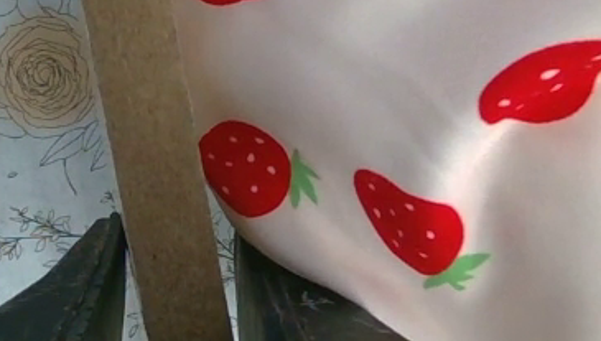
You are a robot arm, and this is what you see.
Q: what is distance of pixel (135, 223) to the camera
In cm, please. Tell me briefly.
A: Roughly 11.2 centimetres.
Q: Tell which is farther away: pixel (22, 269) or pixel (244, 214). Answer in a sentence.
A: Pixel (22, 269) is the more distant one.
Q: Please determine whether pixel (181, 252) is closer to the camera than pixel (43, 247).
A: Yes
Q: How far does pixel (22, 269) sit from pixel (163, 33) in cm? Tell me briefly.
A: Roughly 16.1 centimetres.
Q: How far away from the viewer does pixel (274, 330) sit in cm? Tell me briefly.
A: 8.7 centimetres.
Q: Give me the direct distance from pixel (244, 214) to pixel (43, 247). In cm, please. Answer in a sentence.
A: It comes to 13.8 centimetres.
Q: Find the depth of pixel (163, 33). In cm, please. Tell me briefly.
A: 10.5 centimetres from the camera.
